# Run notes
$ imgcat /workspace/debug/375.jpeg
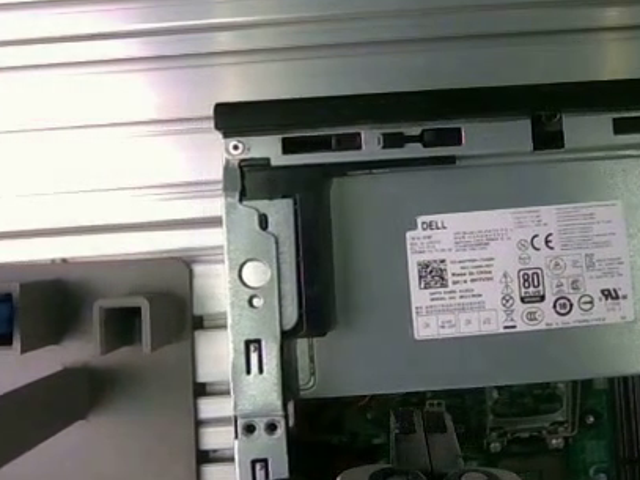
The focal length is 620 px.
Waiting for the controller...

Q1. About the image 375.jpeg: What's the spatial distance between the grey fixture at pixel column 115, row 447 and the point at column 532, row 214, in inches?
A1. 11.4

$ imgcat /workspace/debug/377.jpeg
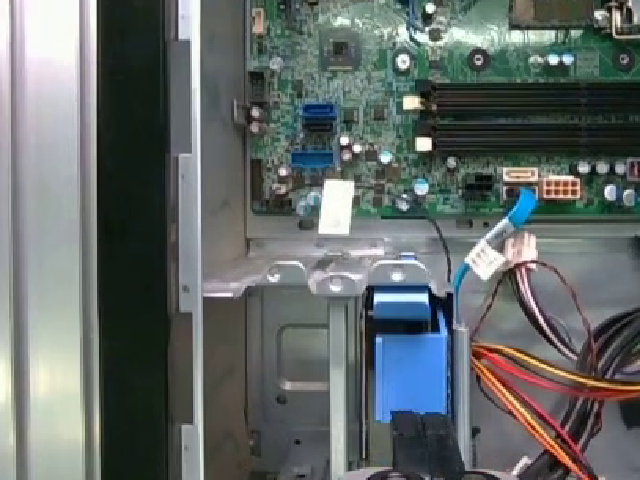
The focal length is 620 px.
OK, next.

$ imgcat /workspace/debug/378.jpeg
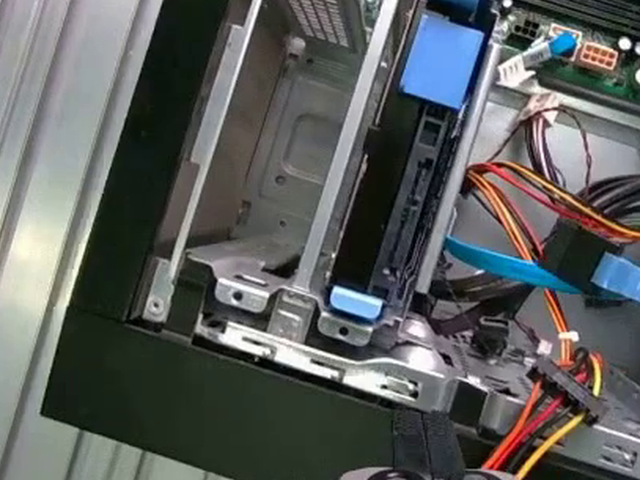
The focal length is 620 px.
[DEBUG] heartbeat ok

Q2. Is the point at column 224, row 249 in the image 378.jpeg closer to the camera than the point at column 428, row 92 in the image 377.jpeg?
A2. Yes.

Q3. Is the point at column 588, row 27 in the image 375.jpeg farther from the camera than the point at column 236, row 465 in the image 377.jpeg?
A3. Yes.

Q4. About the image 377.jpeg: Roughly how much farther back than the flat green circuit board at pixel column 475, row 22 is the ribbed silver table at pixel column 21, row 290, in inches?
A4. 2.2

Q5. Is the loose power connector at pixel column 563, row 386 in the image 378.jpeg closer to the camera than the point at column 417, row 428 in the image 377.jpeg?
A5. No.

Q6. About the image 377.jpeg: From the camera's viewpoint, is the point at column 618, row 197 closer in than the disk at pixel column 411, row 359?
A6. No.

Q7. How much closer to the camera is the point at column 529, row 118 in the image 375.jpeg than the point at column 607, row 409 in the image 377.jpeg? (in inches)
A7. 5.0

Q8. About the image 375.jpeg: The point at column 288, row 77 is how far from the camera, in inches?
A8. 14.9

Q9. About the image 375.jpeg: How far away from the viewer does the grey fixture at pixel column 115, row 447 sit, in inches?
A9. 15.0

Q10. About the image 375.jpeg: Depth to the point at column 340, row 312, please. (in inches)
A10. 8.5

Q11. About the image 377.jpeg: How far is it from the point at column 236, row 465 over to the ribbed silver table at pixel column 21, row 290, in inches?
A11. 6.4

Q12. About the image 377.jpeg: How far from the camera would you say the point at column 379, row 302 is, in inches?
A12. 7.0

